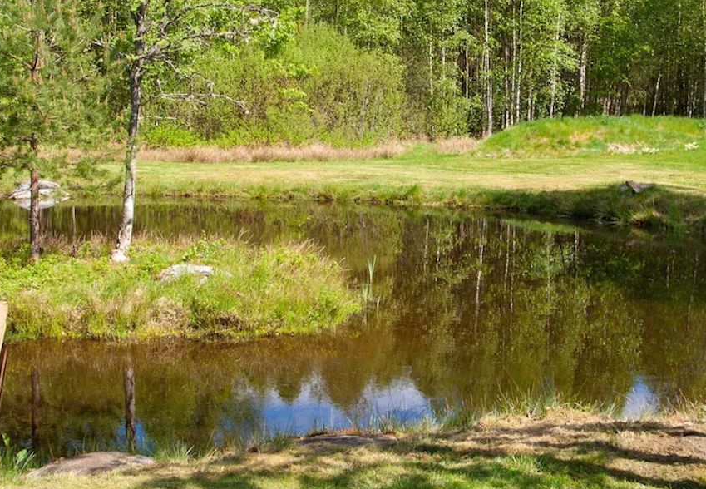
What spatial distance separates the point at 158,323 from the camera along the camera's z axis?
13917 millimetres

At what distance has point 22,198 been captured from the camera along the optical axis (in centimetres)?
2772

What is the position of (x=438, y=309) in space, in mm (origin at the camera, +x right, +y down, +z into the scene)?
(1658, 1255, 15958)

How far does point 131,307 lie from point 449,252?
9659mm

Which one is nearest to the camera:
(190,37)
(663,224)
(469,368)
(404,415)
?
(404,415)

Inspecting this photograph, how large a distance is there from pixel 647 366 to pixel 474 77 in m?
43.1

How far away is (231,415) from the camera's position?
10.8 meters

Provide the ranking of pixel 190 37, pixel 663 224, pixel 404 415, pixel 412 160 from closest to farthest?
pixel 404 415 < pixel 190 37 < pixel 663 224 < pixel 412 160

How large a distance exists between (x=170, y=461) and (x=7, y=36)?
399 inches

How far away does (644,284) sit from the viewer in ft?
58.6

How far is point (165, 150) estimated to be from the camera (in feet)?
121

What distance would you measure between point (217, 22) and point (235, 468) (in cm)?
1244

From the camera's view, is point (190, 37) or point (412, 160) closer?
point (190, 37)

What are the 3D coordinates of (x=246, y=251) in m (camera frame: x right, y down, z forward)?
(-2.14, 0.13, 16.71)

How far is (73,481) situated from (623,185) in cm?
2313

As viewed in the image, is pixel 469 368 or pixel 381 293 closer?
pixel 469 368

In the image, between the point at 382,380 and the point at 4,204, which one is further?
the point at 4,204

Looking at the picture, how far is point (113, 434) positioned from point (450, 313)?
7338 mm

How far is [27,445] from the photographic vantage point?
9762mm

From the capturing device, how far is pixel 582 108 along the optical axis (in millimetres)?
52423

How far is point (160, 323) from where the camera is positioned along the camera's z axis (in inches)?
549

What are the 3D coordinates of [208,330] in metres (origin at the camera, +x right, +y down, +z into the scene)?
(-2.41, 1.43, 13.97)

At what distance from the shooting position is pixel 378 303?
16.2m
